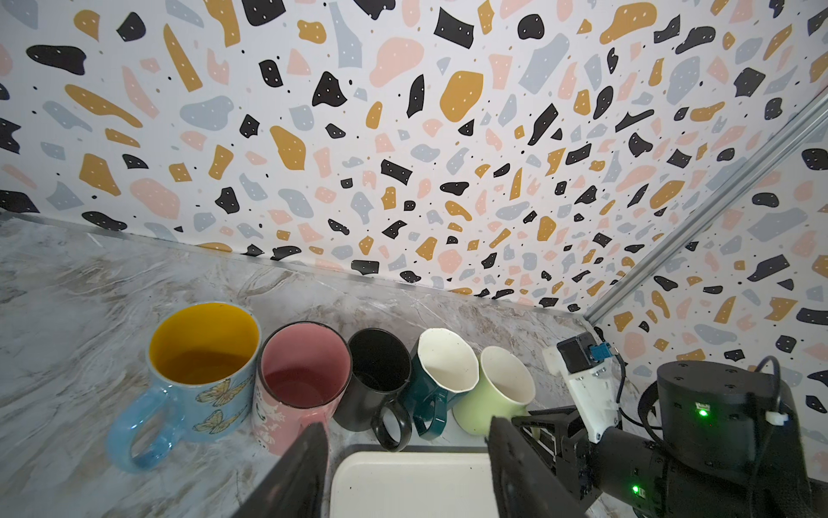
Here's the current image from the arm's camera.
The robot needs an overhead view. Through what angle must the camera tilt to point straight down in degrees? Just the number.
56
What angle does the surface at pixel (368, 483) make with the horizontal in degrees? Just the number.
1
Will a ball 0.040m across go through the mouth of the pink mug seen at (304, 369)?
Yes
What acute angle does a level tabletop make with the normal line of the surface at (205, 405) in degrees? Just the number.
1
